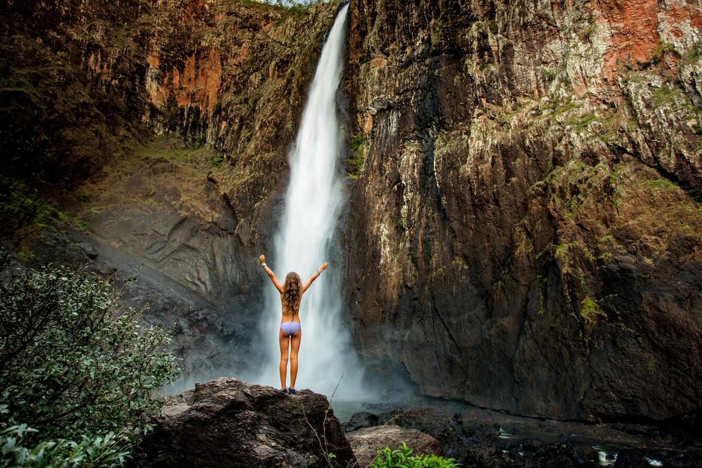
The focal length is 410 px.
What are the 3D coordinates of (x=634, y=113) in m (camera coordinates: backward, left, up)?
(-13.00, -9.41, 3.99)

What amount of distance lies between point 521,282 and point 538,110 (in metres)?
6.69

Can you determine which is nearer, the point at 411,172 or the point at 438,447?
the point at 438,447

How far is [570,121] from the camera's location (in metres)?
14.3

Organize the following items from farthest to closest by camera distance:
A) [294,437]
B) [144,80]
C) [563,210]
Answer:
[144,80] > [563,210] > [294,437]

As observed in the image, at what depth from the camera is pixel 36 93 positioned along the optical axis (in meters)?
26.4

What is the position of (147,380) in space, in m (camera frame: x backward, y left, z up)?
(-5.74, 2.67, -1.93)

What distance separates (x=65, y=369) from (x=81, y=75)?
3285 centimetres

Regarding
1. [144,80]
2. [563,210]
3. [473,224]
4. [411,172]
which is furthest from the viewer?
[144,80]

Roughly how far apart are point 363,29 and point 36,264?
21443 mm

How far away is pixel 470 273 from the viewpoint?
15934 millimetres

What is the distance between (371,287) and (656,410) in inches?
450

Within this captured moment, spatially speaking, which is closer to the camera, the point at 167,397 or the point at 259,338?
the point at 167,397

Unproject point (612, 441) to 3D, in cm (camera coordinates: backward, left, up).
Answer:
(-1089, -701, -555)

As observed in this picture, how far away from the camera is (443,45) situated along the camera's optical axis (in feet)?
63.8

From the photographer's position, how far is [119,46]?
32.6m

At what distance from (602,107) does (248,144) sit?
22.3 m

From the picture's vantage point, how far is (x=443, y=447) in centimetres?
1069

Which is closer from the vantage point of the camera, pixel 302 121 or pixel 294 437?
pixel 294 437

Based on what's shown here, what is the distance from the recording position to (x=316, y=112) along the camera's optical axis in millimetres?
25527

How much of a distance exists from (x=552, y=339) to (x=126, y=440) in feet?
39.8

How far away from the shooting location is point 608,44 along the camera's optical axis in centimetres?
1436

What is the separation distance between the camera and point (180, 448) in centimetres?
502
